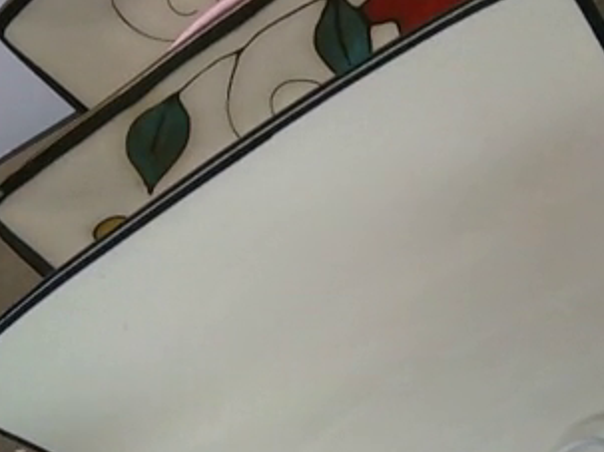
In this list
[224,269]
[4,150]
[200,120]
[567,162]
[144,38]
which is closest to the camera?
[567,162]

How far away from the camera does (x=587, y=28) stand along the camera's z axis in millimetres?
176

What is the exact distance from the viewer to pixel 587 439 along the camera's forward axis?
0.27m

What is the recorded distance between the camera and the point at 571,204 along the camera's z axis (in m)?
0.21

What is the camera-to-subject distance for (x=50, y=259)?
30.1cm

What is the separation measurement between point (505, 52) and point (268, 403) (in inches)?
5.44

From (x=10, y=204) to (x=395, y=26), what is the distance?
14.8cm

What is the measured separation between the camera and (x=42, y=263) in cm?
29.7

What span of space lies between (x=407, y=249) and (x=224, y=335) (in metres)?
0.06

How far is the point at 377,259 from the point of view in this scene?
0.22 metres

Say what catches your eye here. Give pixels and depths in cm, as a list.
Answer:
- plain plate (385, 371): 25.1 cm

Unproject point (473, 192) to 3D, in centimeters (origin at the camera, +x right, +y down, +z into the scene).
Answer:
(4.7, -0.9, 20.9)

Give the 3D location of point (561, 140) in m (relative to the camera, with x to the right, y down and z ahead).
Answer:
(0.067, -0.022, 0.196)

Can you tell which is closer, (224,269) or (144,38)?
(224,269)

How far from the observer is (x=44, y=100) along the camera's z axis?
0.77 meters

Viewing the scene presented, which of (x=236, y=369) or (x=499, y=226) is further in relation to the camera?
(x=236, y=369)

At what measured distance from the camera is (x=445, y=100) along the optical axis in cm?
19.0

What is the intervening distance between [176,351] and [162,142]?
2.89 inches
